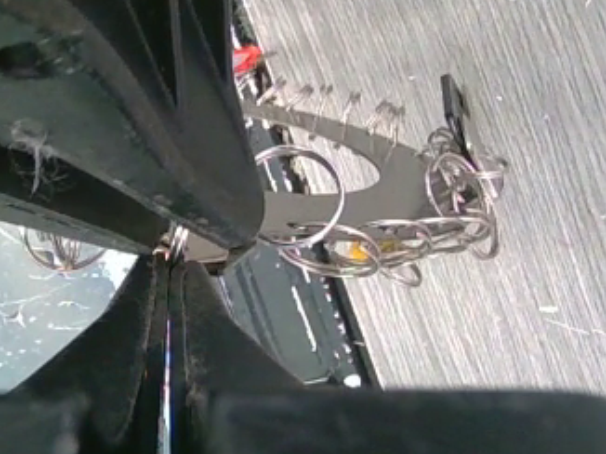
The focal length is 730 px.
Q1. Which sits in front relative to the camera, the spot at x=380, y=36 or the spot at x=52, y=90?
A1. The spot at x=52, y=90.

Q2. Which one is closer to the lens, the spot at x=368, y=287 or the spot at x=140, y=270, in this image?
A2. The spot at x=140, y=270.

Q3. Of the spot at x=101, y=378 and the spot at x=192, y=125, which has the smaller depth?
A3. The spot at x=101, y=378.

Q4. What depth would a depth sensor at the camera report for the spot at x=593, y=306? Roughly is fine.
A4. 0.40 meters.

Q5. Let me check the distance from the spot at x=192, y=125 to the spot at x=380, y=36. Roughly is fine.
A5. 0.30 meters.

